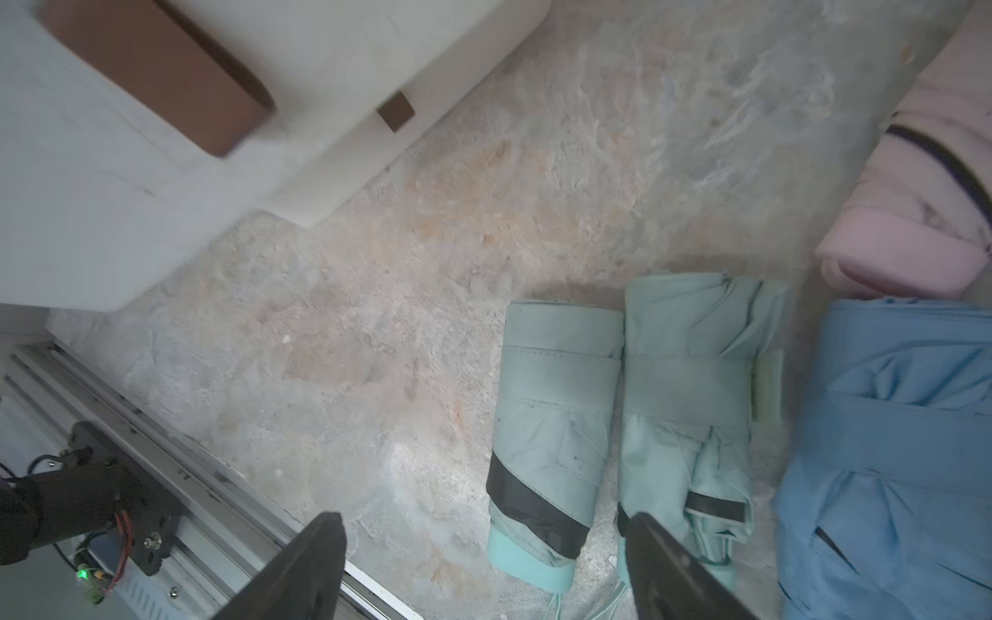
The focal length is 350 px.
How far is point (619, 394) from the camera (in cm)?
21.9
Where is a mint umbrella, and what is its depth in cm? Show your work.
Location: (556, 407)
Edges: (491, 453), (604, 465)
Size in pixels = sqrt((604 - 491)^2 + (465 - 453)^2) = 114 px
True size ≈ 6.7 cm
Distance from the camera = focal length * true size / size in pixels = 350 * 6.7 / 114 = 20.6 cm
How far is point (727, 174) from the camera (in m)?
0.210
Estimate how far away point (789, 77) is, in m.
0.203
